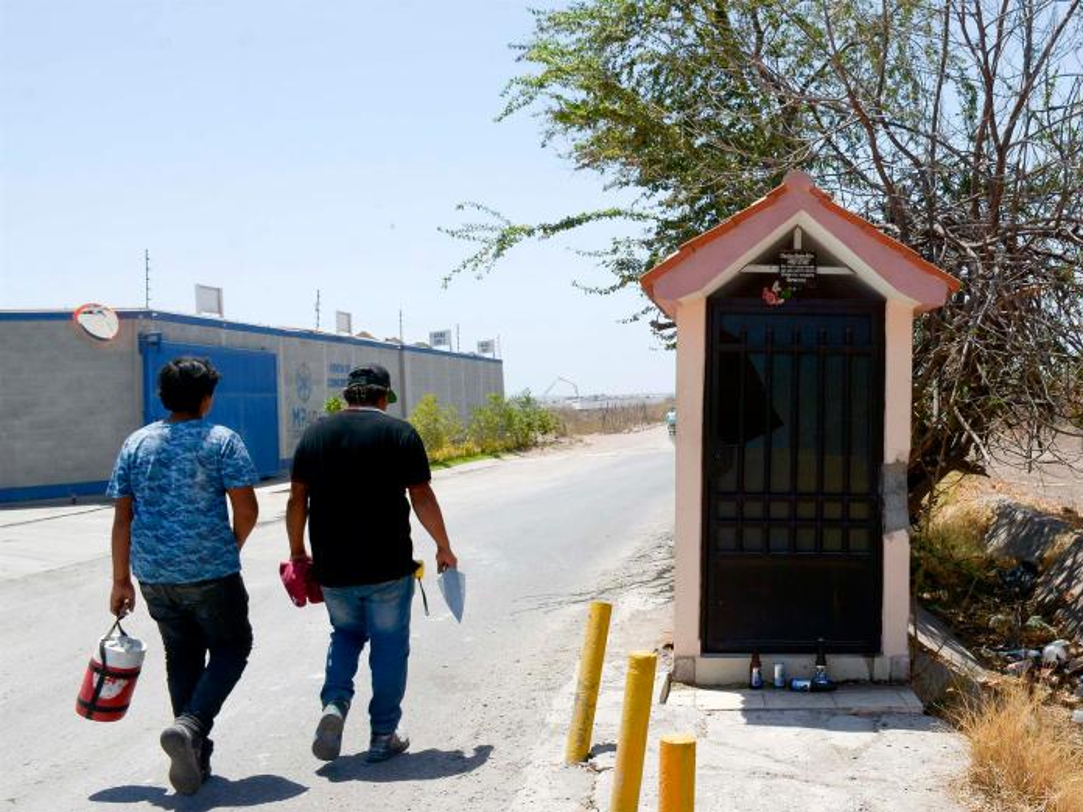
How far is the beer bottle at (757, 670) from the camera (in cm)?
616.0
